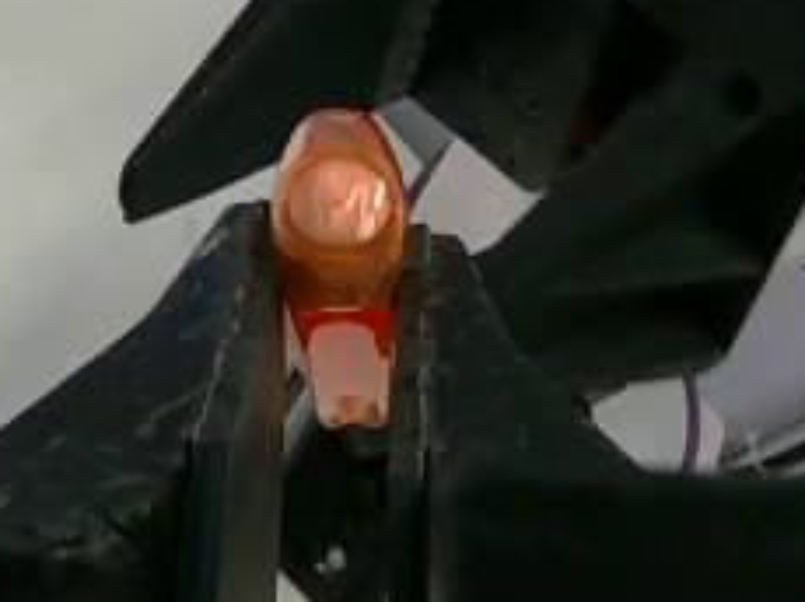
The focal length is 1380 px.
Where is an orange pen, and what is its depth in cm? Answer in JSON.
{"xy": [337, 201], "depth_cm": 12.5}
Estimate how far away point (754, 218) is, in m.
0.236
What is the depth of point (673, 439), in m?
0.887
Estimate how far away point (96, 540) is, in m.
0.063
